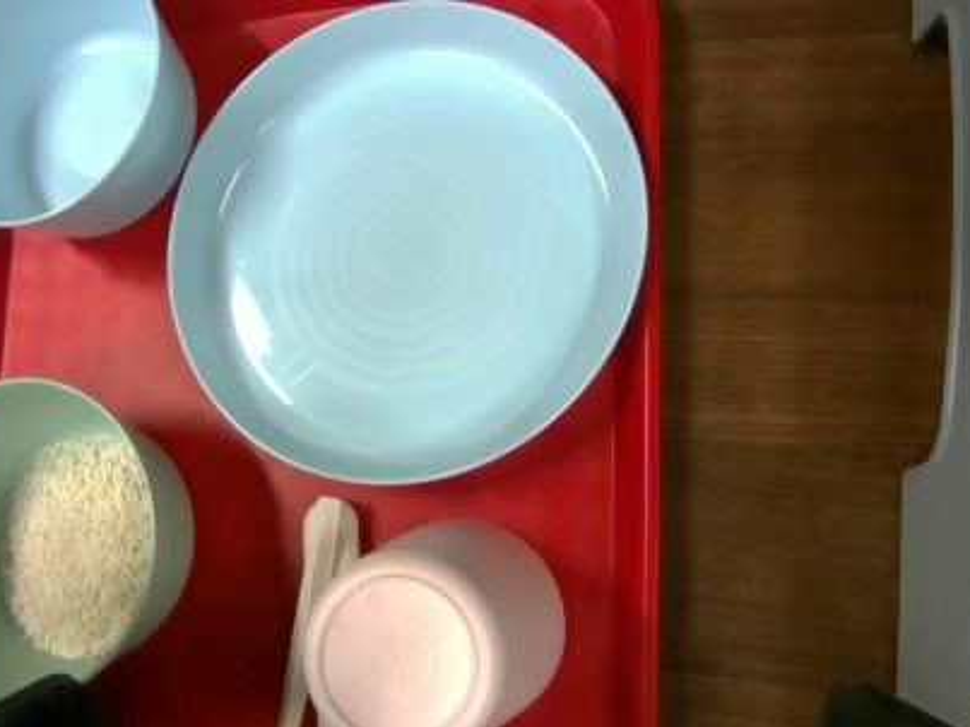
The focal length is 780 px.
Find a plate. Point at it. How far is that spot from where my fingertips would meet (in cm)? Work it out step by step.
Where the fingertips would meet: pixel (457, 717), depth ≈ 9.5 cm
Plate: pixel (410, 215), depth ≈ 31.0 cm
Forward = object depth − fingertip depth = 31.0 − 9.5 = 21.5 cm
Right of the fingertips ≈ -1.9 cm
Down from the fingertips ≈ -12.0 cm
Straight-line distance = √(forward² + right² + down²) = √(21.5² + (-1.9)² + (-12.0)²) = 24.7 cm
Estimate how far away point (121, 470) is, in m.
0.32
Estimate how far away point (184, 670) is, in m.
0.31
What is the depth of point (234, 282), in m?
0.32
